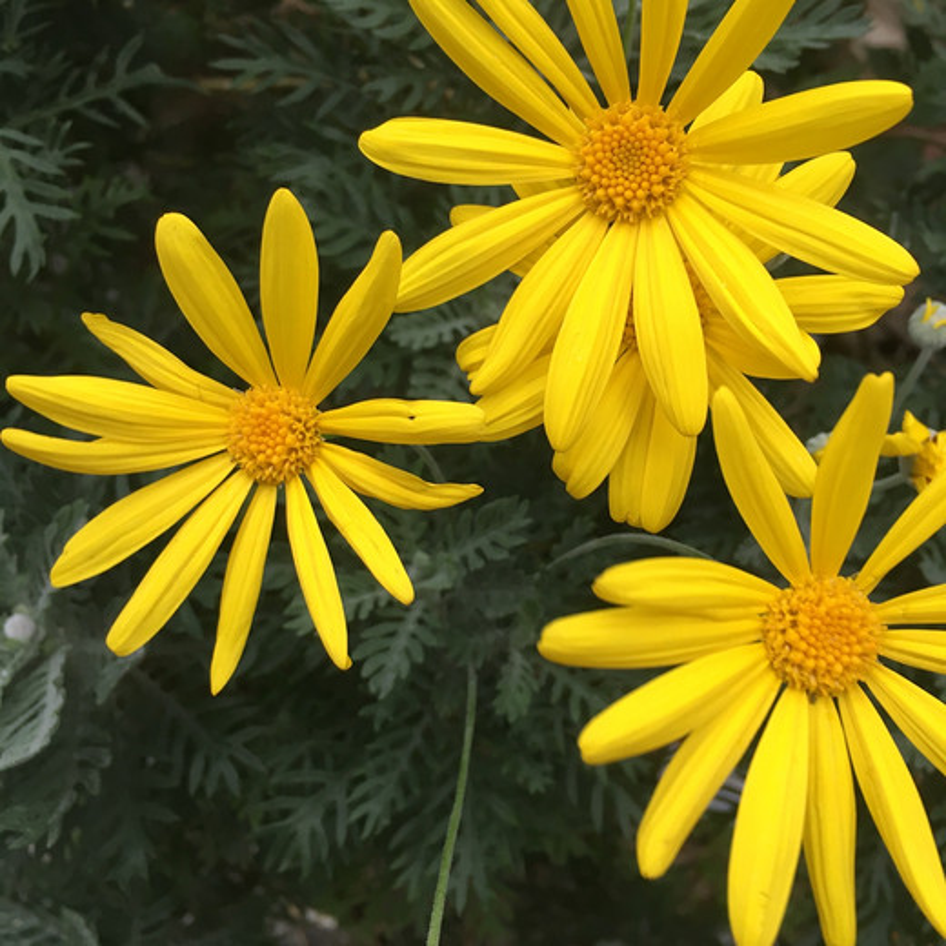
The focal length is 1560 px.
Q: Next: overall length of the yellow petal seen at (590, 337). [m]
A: 0.027
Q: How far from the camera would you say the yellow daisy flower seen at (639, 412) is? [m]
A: 0.188
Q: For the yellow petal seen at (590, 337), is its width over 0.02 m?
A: no
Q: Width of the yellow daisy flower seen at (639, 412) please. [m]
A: 0.051
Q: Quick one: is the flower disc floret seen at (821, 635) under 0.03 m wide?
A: yes
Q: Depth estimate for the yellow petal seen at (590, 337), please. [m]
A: 0.178
